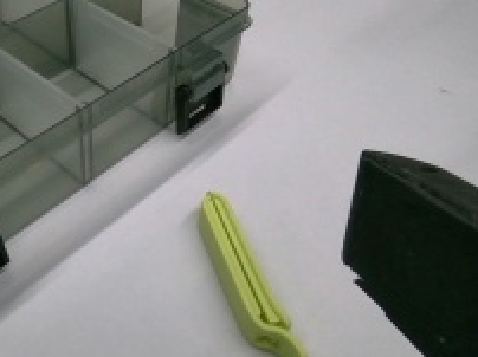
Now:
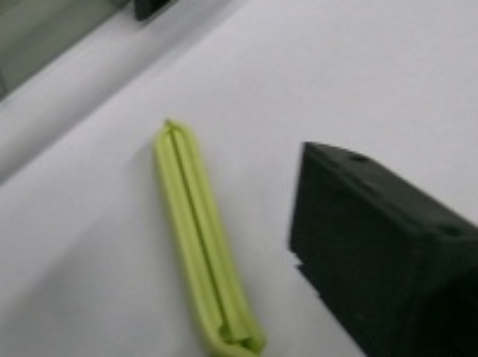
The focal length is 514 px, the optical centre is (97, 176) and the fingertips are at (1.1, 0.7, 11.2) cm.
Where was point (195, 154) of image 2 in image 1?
[230, 213]
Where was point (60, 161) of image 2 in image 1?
[131, 224]
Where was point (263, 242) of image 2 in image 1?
[280, 272]
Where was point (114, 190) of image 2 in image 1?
[171, 241]
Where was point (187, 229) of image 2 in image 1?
[231, 257]
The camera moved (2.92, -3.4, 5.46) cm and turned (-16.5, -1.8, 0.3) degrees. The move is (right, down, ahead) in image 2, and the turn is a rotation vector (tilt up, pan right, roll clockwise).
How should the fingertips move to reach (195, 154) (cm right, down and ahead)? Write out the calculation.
Same point in image 1: (230, 213)
Lens distortion: small
With the camera's turn undone = (230, 213) rotated by (16.5, 1.8, -0.3) degrees = (250, 62)
Parallax in y = 62 - 154 = -92 px
Pixels from centre = 62 - 176 = -114 px
Depth = (focal length × move down - pixels from centre × move ahead) / parallax = (514 × (-3.4) - (-114) × 5.46) / (-92) = (-1747.6 - (-622.44)) / (-92) = -1125.16 / (-92) = 12.2 cm
Right of the camera = (x - centre x) × depth / focal length = (195 - 97) × 12.2 / 514 = 2.3 cm
Down from the camera = (y - centre y) × depth / focal length = (154 - 176) × 12.2 / 514 = -0.5 cm
Offset = (right, down, depth) - fingertips = (2.3, -0.5, 12.2) - (1.1, 0.7, 11.2) = (1.2, -1.2, 1.0) cm
Would closing now pinch that exact spot? maybe
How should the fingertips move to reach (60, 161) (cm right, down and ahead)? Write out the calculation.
Same point in image 1: (131, 224)
Lens distortion: small
With the camera's turn undone = (131, 224) rotated by (16.5, 1.8, -0.3) degrees = (148, 74)
Parallax in x = 148 - 60 = 88 px
Pixels from centre = 148 - 97 = 51 px
Depth = (focal length × move right - pixels from centre × move ahead) / parallax = (514 × 2.92 - 51 × 5.46) / 88 = (1500.88 - 278.46) / 88 = 1222.42 / 88 = 13.9 cm
Right of the camera = (x - centre x) × depth / focal length = (60 - 97) × 13.9 / 514 = -1.0 cm
Down from the camera = (y - centre y) × depth / focal length = (161 - 176) × 13.9 / 514 = -0.4 cm
Offset = (right, down, depth) - fingertips = (-1.0, -0.4, 13.9) - (1.1, 0.7, 11.2) = (-2.1, -1.1, 2.7) cm
Would closing now pinch that exact spot? no
